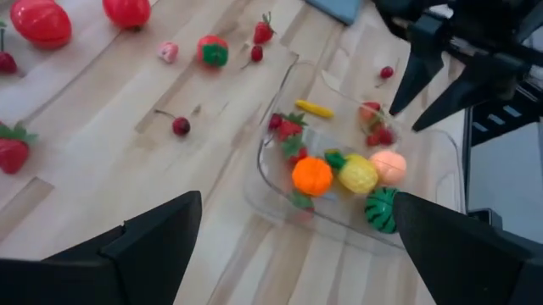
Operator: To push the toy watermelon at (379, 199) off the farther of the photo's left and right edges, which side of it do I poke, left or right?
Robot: right
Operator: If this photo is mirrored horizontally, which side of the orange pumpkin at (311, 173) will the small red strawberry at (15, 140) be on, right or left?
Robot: right
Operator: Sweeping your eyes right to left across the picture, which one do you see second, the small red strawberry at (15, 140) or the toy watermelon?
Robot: the small red strawberry
